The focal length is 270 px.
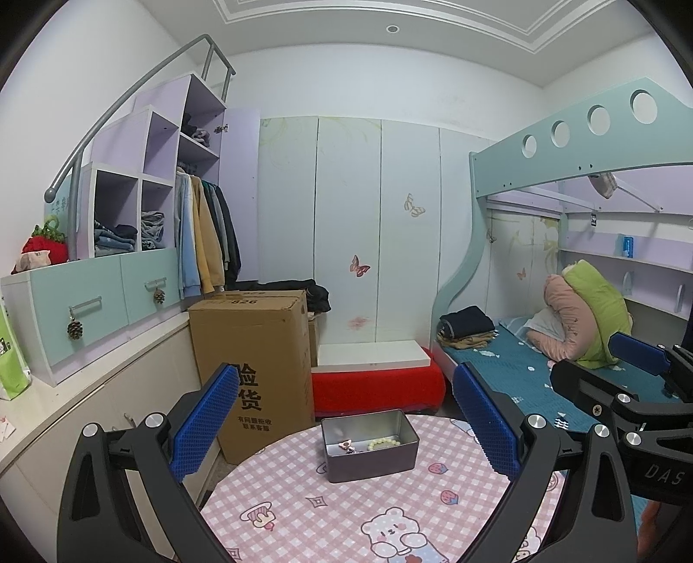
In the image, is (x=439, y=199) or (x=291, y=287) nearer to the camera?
(x=291, y=287)

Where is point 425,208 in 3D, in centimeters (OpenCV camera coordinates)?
(49.8, -52.5, 161.4)

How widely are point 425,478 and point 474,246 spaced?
1.609 m

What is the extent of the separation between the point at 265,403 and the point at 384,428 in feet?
2.373

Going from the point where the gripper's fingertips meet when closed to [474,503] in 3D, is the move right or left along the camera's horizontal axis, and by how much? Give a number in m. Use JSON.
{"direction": "right", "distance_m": 0.188}

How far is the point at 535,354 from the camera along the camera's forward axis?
1.283 m

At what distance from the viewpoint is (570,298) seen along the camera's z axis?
1.157 meters

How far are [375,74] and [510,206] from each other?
1.347 m

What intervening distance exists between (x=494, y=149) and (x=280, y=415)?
1.778 meters

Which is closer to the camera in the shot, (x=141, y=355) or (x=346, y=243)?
(x=141, y=355)

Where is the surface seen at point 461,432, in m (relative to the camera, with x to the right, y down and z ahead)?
(0.224, 0.279, 0.440)

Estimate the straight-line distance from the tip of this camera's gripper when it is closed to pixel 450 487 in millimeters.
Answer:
363

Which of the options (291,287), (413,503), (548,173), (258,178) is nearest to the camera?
(413,503)

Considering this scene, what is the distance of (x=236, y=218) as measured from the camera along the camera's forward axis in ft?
4.850

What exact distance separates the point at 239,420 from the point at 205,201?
1030mm

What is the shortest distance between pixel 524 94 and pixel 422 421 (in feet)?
8.473

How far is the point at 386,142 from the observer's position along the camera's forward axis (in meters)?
1.522

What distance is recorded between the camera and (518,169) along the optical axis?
3.484 feet

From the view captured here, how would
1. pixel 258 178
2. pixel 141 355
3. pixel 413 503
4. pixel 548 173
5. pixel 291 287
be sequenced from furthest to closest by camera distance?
1. pixel 258 178
2. pixel 291 287
3. pixel 548 173
4. pixel 141 355
5. pixel 413 503

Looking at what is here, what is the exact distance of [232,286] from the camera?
58.27 inches

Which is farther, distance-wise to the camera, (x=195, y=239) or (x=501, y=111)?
(x=501, y=111)

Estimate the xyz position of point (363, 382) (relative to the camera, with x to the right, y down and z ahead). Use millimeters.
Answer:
(86, 499, 1399)

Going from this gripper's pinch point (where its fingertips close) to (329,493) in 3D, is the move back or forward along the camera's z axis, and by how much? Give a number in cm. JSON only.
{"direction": "forward", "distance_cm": 19.1}

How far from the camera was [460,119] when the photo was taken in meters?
1.504

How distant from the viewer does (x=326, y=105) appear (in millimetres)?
1454

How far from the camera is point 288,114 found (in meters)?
1.452

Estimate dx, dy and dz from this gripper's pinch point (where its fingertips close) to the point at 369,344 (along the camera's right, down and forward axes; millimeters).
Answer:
(139, 316, 1587)
